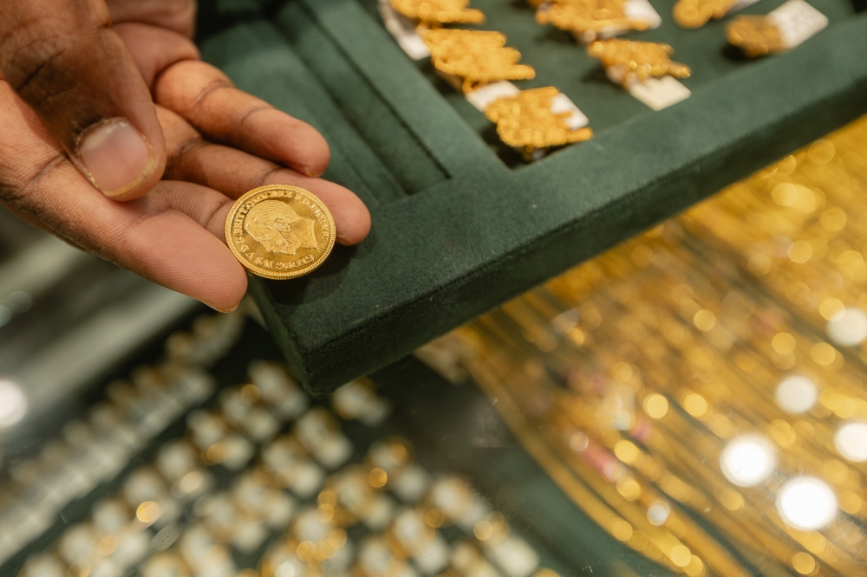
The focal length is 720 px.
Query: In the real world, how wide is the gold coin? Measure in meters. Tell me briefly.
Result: Best guess: 0.021 m.
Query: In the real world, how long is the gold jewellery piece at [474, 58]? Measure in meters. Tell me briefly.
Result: Probably 0.030 m.
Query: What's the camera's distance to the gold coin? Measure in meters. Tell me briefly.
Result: 0.137 m from the camera.
